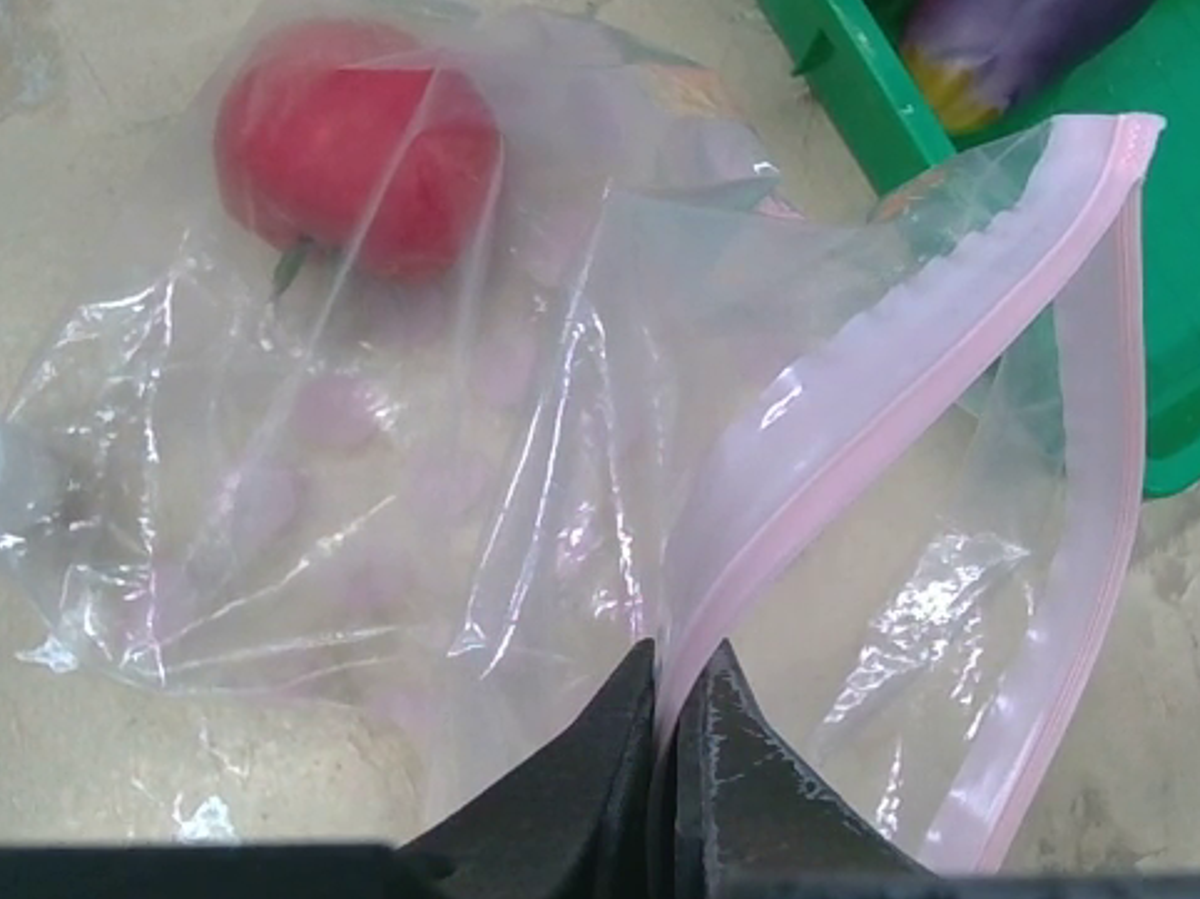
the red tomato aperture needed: 73 mm
